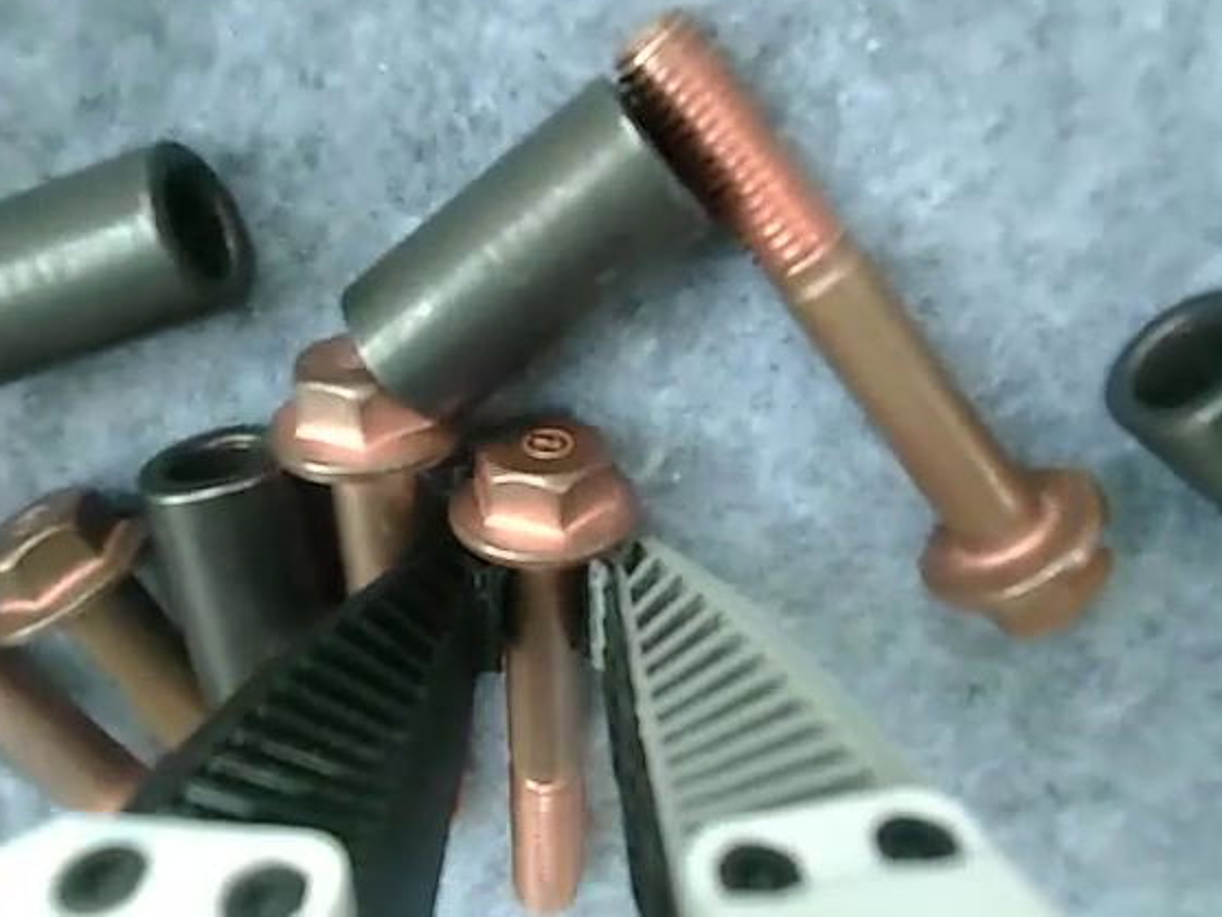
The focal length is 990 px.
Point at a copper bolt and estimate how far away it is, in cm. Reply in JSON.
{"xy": [1012, 553], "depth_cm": 10.7}
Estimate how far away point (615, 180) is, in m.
0.091
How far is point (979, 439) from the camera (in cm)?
10.5
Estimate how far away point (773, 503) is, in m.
0.118
